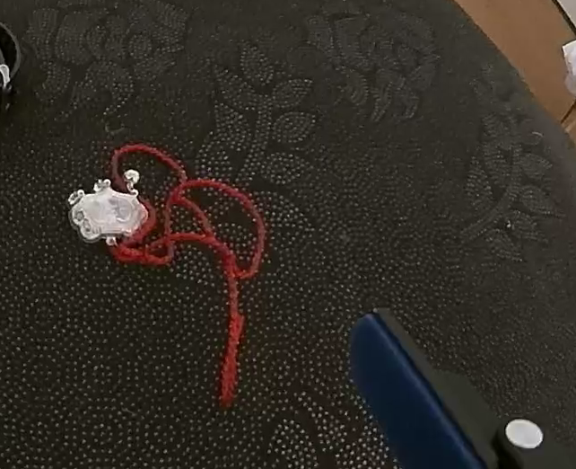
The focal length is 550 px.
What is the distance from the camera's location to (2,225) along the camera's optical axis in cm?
21.4

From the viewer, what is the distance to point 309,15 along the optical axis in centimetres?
32.6

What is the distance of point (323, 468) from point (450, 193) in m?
0.15

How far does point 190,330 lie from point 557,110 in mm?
1112

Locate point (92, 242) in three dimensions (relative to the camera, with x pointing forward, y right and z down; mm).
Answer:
(219, -81, 4)

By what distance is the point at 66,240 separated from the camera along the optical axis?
220 mm

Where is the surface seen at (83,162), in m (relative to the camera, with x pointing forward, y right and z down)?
(0.239, -0.093, -0.033)

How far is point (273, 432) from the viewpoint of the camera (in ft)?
0.68

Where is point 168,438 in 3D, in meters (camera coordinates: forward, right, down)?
(0.196, -0.041, 0.078)

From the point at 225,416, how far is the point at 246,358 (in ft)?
0.08

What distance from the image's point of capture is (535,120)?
33.5cm

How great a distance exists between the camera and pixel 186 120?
264mm

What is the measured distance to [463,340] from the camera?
247 mm

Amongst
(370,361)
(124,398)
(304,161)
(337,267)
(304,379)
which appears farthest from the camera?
(304,161)

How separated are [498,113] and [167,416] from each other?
0.855 feet

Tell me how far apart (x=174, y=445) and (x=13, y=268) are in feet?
0.32

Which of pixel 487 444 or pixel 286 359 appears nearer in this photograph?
pixel 487 444

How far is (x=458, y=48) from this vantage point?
34.8cm

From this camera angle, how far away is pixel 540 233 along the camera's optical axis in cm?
28.9

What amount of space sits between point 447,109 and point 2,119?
24.9 cm

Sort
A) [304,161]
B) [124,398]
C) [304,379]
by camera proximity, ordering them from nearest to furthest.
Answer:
[124,398]
[304,379]
[304,161]

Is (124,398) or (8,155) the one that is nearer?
(124,398)

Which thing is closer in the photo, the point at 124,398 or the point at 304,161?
the point at 124,398
